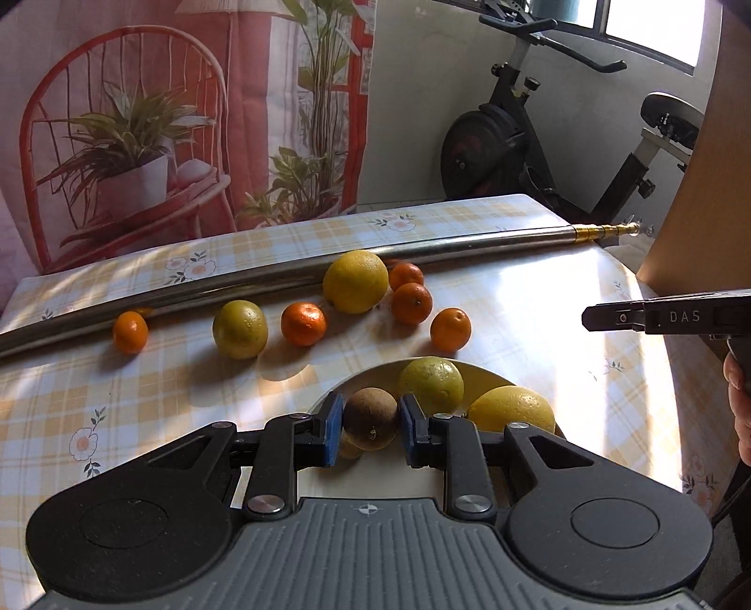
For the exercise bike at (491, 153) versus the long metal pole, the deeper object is the exercise bike.
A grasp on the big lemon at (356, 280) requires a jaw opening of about 0.06m.
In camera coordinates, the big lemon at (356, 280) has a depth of 0.31m.
